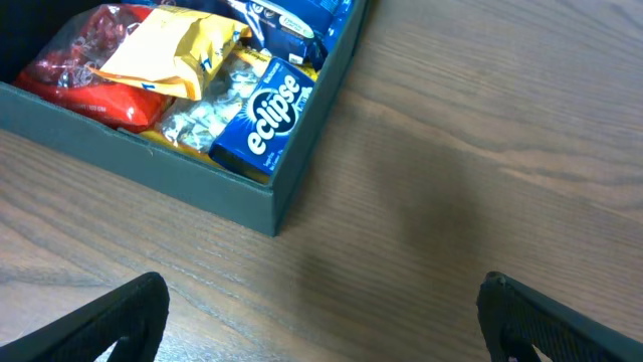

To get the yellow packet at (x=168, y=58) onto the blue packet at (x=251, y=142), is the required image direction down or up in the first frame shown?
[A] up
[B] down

B

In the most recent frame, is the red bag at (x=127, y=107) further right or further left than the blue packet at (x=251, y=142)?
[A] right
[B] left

B

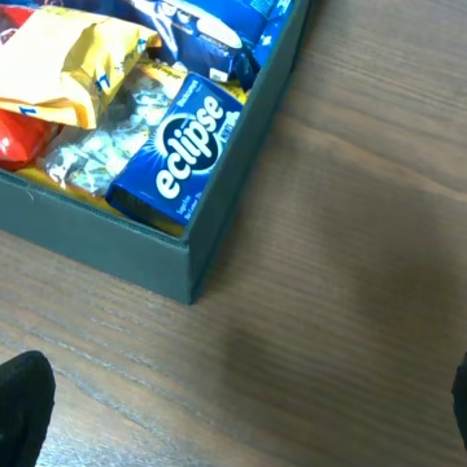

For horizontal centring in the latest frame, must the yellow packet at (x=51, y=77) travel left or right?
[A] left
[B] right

B

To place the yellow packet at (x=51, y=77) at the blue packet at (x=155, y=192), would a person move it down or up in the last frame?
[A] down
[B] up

A

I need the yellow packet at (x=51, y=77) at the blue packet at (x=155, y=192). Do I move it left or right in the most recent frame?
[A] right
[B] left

A

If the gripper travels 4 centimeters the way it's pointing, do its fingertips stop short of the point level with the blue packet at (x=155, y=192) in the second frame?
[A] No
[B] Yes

B

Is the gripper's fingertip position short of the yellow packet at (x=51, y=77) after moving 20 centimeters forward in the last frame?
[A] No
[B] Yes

A

